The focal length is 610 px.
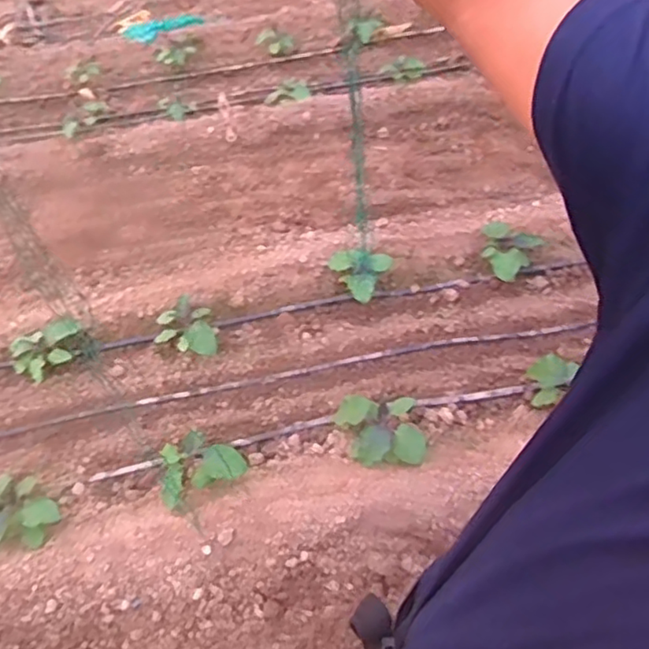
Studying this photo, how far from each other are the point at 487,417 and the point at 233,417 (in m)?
0.803

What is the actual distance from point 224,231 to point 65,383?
844 mm

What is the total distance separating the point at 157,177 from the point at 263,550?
1778 mm

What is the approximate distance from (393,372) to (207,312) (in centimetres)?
68.7

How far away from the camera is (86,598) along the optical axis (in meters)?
1.567

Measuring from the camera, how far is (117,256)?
2.455 metres

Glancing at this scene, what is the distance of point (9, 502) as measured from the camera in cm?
167.4

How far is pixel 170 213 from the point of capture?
2.552 m

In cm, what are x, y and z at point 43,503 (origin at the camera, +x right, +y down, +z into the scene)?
(-79.7, 50.9, 172.2)

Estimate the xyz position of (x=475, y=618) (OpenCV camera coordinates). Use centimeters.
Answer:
(8.7, 17.0, 35.0)

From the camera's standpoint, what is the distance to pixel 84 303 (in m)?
2.187

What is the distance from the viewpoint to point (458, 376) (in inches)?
78.30

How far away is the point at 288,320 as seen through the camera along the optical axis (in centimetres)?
217.3

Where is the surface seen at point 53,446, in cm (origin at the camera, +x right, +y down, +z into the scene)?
(-88.0, 39.7, 196.7)

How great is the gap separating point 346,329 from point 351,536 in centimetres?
75.5

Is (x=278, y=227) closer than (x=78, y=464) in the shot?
No

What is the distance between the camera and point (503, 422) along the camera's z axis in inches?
73.12

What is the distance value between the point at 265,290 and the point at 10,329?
90.8 centimetres

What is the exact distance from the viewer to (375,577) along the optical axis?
1.566 meters

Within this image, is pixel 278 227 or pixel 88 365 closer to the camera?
pixel 88 365

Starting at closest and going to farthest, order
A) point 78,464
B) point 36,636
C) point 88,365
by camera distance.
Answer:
point 36,636
point 78,464
point 88,365

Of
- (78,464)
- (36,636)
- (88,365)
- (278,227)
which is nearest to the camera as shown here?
(36,636)

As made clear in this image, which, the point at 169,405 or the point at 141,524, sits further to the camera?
the point at 169,405
